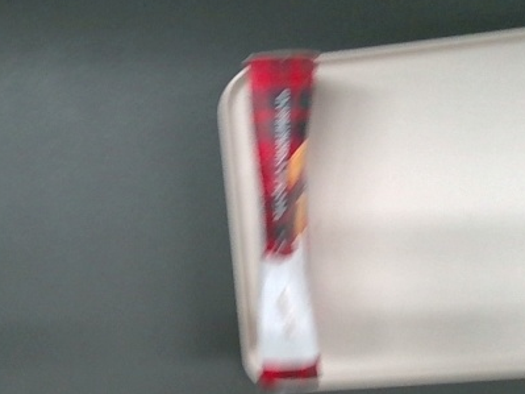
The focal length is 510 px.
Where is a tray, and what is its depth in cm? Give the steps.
Position in the image: (458, 149)
Opposite edges: (444, 40), (444, 381)
Size in pixels = 381 - 40 = 341 px
Actual size ≈ 27.1 cm
Depth = focal length × actual size / size in pixels = 510 × 27.1 / 341 = 40.5 cm
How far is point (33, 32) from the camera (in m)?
0.402
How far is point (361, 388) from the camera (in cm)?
43.8
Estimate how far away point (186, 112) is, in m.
0.404
